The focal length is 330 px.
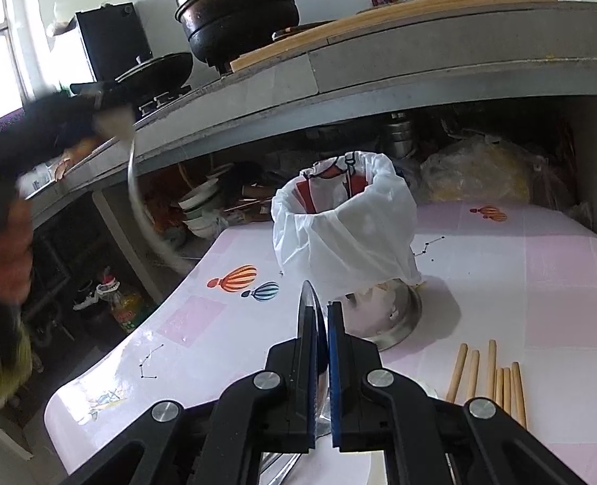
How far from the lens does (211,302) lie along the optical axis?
1.666 ft

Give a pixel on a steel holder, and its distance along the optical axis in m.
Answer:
(392,316), 0.323 m

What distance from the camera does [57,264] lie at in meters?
1.244

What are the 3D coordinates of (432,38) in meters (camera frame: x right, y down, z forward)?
(0.139, -0.218, 0.280)

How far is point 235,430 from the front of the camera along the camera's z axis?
2.48 inches

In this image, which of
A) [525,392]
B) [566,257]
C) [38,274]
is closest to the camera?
[525,392]

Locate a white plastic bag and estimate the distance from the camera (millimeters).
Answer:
[350, 224], 256 millimeters

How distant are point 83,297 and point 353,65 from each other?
1.437 meters

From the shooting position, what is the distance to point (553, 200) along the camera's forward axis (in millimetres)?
460

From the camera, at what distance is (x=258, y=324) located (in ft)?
1.402

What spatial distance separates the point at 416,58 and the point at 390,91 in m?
0.078

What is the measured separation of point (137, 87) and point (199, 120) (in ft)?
1.621

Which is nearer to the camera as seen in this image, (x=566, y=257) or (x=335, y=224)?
(x=335, y=224)

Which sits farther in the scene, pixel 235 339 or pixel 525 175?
pixel 525 175

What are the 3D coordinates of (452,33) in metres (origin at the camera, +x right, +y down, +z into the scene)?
(0.158, -0.219, 0.266)

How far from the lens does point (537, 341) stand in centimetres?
24.6

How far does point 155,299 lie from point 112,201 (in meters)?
0.447

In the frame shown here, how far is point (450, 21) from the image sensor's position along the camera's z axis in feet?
0.850

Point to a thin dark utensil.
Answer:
(320, 336)

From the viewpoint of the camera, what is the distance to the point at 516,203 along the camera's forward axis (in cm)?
43.3
